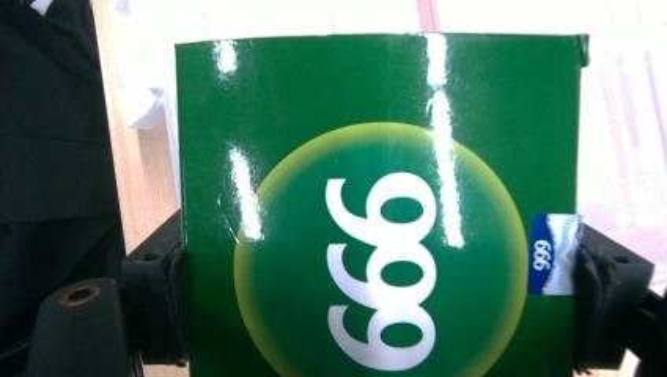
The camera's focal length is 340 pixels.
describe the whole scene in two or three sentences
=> A shiny green box with sideways white 999 lettering fills the middle of the view, with a dark gripper jaw on each side of it. Behind it are a light wood surface and some bright, whitish items that are hard to make out. Something black, possibly fabric, is at the left edge.
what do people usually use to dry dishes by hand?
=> a tea towel
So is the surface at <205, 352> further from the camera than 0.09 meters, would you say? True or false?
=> False
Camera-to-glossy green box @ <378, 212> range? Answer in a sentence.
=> It's 0.065 meters away.
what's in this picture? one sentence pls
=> A glossy green box printed with white 999 lettering is held between the black jaws of a gripper.
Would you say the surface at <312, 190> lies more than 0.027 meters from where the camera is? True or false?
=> True
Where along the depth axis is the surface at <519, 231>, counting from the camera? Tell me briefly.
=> 0.066 meters from the camera.
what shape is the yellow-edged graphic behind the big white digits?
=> a circle
